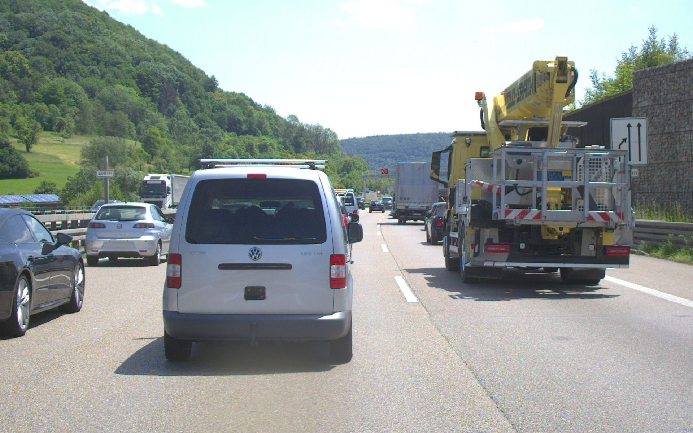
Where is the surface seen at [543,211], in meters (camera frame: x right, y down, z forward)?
(3.05, -0.01, 18.89)

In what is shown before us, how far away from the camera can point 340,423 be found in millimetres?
8501

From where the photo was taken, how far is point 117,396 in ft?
31.5

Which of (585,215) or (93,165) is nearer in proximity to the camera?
(585,215)

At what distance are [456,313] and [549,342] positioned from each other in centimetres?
319

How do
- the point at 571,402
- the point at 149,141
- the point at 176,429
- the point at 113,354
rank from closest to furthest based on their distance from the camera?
the point at 176,429 < the point at 571,402 < the point at 113,354 < the point at 149,141

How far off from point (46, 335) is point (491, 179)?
980 centimetres

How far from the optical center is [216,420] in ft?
28.0

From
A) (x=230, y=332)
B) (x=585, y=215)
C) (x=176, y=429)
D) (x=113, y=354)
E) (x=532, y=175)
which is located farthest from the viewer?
(x=532, y=175)

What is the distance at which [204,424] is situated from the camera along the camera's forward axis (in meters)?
8.45

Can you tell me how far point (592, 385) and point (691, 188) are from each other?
32412 mm

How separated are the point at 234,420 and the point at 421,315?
7810mm

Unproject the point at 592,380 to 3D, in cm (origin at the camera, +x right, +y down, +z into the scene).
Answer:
(210, 142, 1047)

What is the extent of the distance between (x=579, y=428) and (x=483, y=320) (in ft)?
23.4

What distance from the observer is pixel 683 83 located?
41.7 metres

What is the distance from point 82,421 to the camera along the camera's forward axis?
333 inches

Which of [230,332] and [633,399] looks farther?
[230,332]

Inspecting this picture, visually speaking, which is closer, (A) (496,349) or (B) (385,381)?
(B) (385,381)

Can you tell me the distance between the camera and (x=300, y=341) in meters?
10.5

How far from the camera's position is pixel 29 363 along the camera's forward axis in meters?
11.4

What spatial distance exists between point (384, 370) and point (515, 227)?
332 inches

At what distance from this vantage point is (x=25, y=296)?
1325cm

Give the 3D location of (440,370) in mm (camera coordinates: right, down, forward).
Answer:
(860, 1407, 11061)
